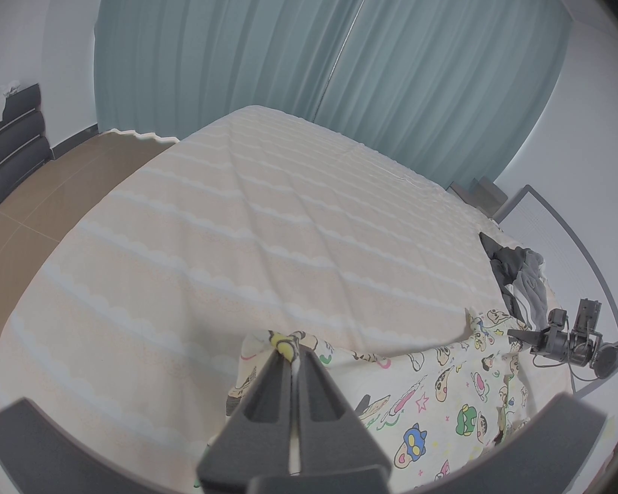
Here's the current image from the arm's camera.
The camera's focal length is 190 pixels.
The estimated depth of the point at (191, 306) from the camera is 0.167 m.
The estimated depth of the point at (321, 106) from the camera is 1.019 m.
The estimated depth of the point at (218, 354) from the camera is 0.149 m.
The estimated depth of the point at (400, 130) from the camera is 1.112 m.
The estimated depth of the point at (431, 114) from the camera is 1.011 m.
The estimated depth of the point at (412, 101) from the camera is 0.967 m.
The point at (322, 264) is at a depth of 0.270 m.
